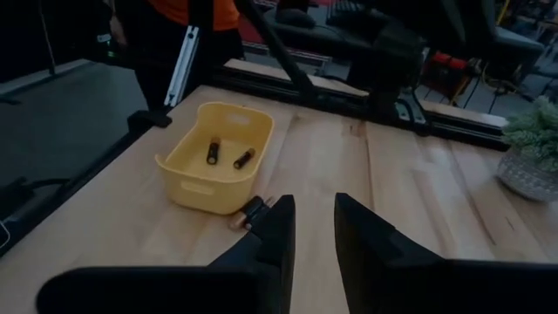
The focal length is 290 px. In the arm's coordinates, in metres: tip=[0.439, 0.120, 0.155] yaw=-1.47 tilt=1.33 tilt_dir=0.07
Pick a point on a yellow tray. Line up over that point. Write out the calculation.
Yellow tray: at (200, 178)
Going straight down, the gripper lands: below the image
Error right in the image: about -0.076 m
Error up in the image: about 0.131 m
Image right, in the arm's axes = (cos(yaw), sin(yaw)) = (cos(-1.47), sin(-1.47)) = (0.101, -0.995)
Image up, in the arm's axes = (-sin(yaw), cos(yaw)) = (0.995, 0.101)
Move = error right * image right + error up * image up = -0.076 * (0.101, -0.995) + 0.131 * (0.995, 0.101) = (0.123, 0.089) m
New position = tip + move = (0.439, 0.120) + (0.123, 0.089) = (0.562, 0.209) m
Distance to move = sqrt(0.123^2 + 0.089^2) = 0.152 m
Lined up already (within 0.02 m)? 0.152 >= 0.02, so no
